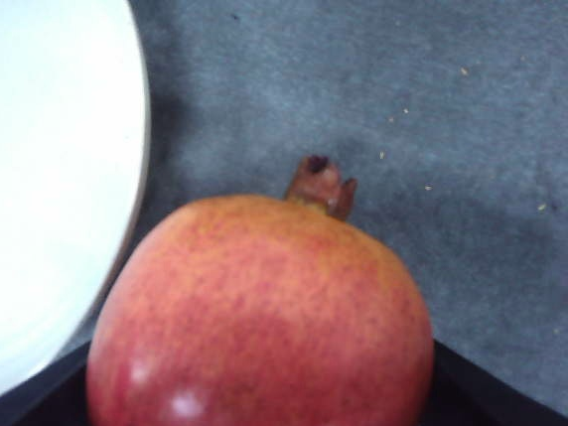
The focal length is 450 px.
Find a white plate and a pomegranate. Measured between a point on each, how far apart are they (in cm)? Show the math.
White plate: at (23, 179), depth ≈ 16.2 cm
Pomegranate: at (260, 339), depth ≈ 7.2 cm
Difference in the image plane ≈ 9.3 cm
Depth difference = 16.2 − 7.2 = 9.0 cm
Distance = √(difference in the image plane² + depth difference²) = √(9.3² + 9.0²) = 12.9 cm
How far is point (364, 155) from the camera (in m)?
0.14
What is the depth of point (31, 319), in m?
0.16
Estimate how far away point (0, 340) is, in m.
0.16
